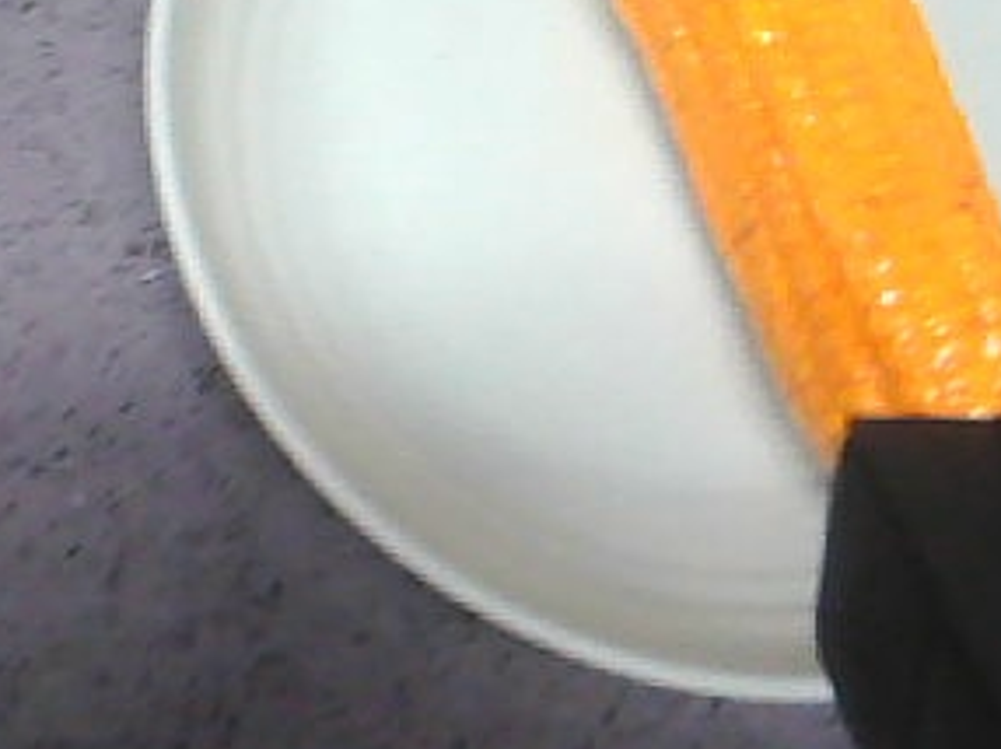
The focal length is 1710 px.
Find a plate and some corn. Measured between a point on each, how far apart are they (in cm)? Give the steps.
Plate: at (334, 271), depth ≈ 28.6 cm
Corn: at (817, 155), depth ≈ 26.9 cm
Offset in the image plane ≈ 7.9 cm
Depth offset = 28.6 − 26.9 = 1.7 cm
Straight-line distance = √(offset in the image plane² + depth offset²) = √(7.9² + 1.7²) = 8.1 cm
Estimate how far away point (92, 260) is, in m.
0.289
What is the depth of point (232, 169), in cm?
28.4
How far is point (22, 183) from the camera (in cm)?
29.4
